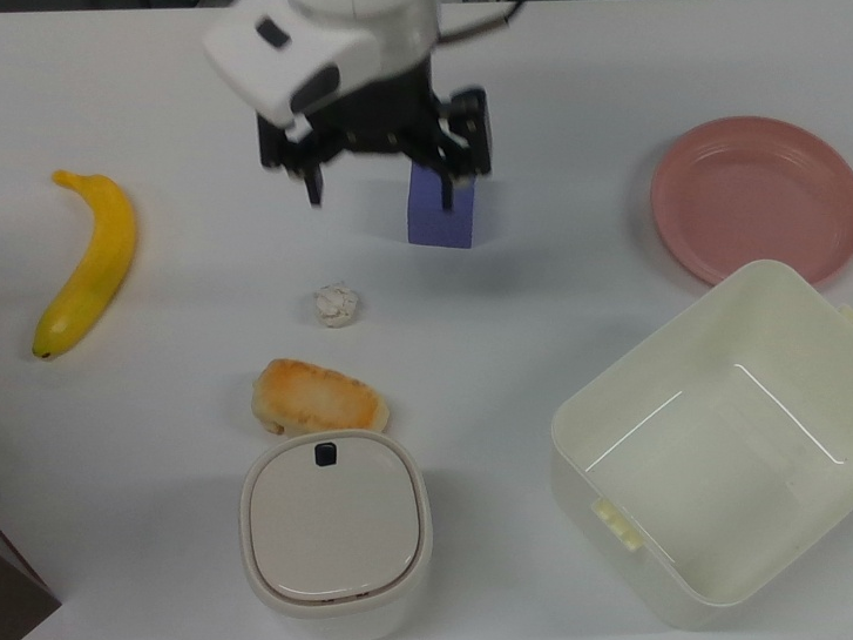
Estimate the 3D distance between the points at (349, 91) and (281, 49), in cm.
5.9
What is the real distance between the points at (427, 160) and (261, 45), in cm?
15.8
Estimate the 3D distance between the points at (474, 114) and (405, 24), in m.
0.109
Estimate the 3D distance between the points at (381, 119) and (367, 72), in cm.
5.3
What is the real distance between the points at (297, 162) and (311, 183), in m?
0.022
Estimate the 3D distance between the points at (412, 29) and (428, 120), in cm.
9.9
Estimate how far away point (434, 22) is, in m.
0.568
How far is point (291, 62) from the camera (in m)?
0.533
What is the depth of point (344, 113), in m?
0.605
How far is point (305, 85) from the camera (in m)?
0.538
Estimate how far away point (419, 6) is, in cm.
54.1
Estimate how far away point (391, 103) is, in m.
0.600
